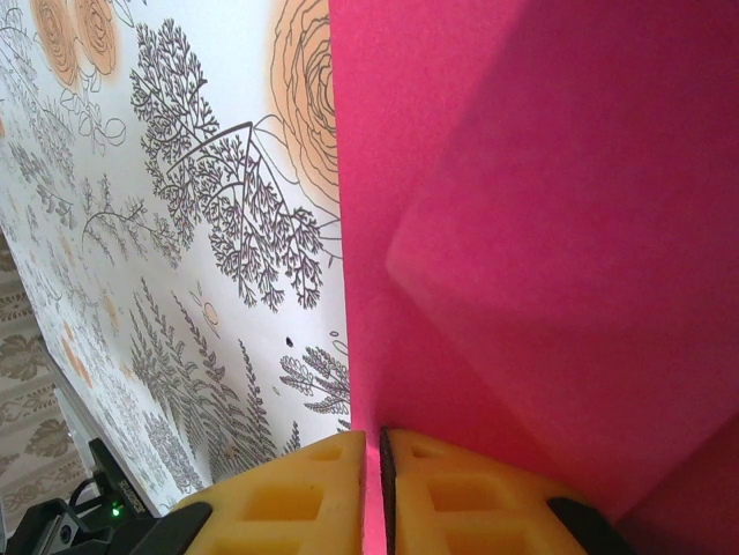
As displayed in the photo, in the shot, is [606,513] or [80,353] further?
[80,353]

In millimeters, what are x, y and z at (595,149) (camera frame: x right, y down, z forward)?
(24, -14, 48)

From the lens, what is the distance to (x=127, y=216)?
0.164 meters

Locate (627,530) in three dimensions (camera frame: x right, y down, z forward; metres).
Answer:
(0.035, 0.034, 0.061)

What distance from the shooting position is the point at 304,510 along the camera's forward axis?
69mm

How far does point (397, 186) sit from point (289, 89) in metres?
0.030

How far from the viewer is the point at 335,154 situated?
0.253 feet

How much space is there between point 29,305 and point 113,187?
531 millimetres

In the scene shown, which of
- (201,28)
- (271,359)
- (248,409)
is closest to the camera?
(201,28)

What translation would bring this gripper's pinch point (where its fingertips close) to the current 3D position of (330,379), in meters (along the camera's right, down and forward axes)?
(-0.011, -0.012, 0.009)

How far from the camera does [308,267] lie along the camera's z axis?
0.307ft

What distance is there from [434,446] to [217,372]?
96 millimetres

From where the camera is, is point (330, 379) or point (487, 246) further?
point (330, 379)

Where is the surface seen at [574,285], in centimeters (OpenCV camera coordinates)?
(2.4, 0.1, 5.5)

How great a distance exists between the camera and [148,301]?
180mm

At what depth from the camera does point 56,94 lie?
178 mm

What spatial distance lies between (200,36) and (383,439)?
0.091 meters

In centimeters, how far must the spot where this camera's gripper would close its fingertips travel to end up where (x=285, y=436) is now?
4.6

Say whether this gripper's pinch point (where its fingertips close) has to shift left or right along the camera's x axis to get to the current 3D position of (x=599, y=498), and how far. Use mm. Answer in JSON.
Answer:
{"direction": "right", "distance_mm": 30}

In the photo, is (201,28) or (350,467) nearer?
(350,467)

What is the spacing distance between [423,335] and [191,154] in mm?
78

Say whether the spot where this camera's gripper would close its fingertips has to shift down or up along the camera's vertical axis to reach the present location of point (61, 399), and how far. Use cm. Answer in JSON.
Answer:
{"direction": "down", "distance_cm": 12.4}

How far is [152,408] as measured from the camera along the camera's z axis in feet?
0.781

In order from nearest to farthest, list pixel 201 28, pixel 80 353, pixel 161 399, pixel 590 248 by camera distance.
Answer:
pixel 590 248 → pixel 201 28 → pixel 161 399 → pixel 80 353

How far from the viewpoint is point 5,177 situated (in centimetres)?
33.2

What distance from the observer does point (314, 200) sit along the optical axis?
0.085m

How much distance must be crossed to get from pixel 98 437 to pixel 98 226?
34.8 centimetres
